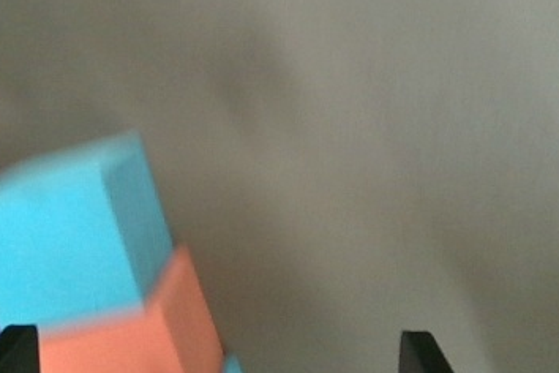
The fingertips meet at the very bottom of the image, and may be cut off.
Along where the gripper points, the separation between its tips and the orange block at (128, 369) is 7.3 cm.
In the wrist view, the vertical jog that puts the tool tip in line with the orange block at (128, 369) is 3.8 cm down.
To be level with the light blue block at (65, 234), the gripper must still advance 7.1 cm.
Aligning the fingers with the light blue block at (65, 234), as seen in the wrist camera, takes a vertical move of 1.6 cm up.
